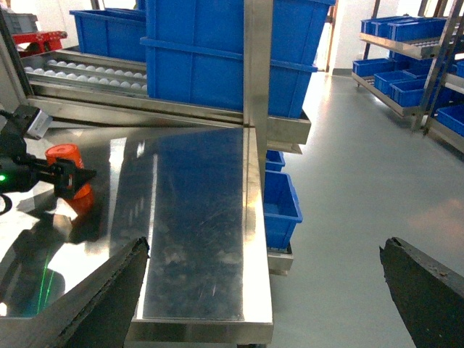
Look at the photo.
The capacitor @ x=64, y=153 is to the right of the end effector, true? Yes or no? No
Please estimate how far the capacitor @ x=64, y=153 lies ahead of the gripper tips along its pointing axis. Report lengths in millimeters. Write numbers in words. Three hundred twenty-eight millimetres
